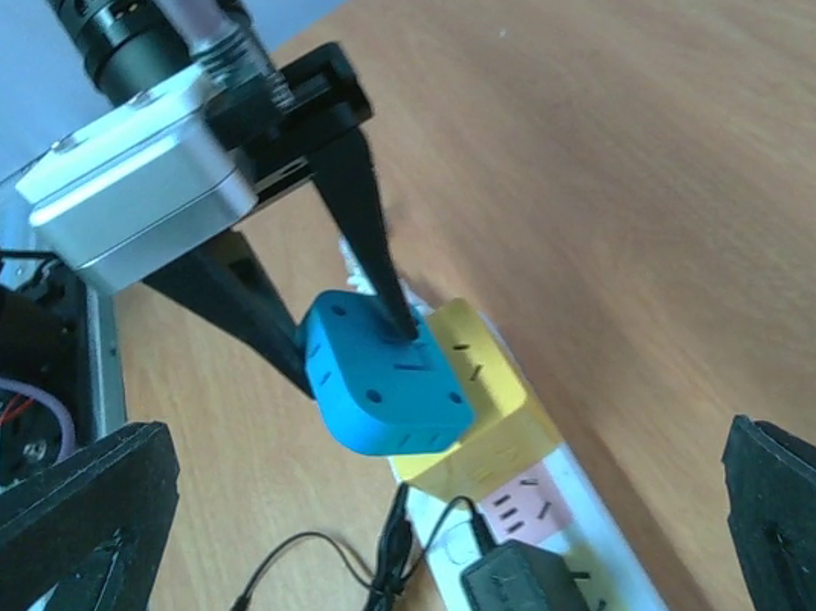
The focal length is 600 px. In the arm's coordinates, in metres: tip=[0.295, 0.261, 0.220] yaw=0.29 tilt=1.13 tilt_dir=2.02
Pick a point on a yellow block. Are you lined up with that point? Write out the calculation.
Yellow block: at (511, 436)
Spot straight below the gripper: (600, 599)
Error right in the picture ≈ -0.023 m
Error up in the picture ≈ 0.055 m
Picture right, in the arm's axes = (cos(yaw), sin(yaw)) = (cos(0.29), sin(0.29)) = (0.958, 0.286)
Picture up, in the arm's axes = (-sin(yaw), cos(yaw)) = (-0.286, 0.958)
Move = error right × picture right + error up × picture up = -0.023 × (0.958, 0.286) + 0.055 × (-0.286, 0.958) = (-0.038, 0.046) m
Target = tip + move = (0.295, 0.261) + (-0.038, 0.046) = (0.257, 0.307) m
Length of the move = √((-0.038)² + 0.046²) = 0.060 m
Lined up (within 0.02 m)? 0.060 ≥ 0.02, so no
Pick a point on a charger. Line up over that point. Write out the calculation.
Charger: at (517, 578)
Spot straight below the gripper: (600, 599)
Error right in the picture ≈ -0.021 m
Error up in the picture ≈ 0.001 m
Picture right, in the arm's axes = (cos(yaw), sin(yaw)) = (cos(0.29), sin(0.29)) = (0.958, 0.286)
Picture up, in the arm's axes = (-sin(yaw), cos(yaw)) = (-0.286, 0.958)
Move = error right × picture right + error up × picture up = -0.021 × (0.958, 0.286) + 0.001 × (-0.286, 0.958) = (-0.020, -0.005) m
Target = tip + move = (0.295, 0.261) + (-0.020, -0.005) = (0.275, 0.256) m
Length of the move = √((-0.020)² + (-0.005)²) = 0.021 m
Lined up already (within 0.02 m)? 0.021 ≥ 0.02, so no
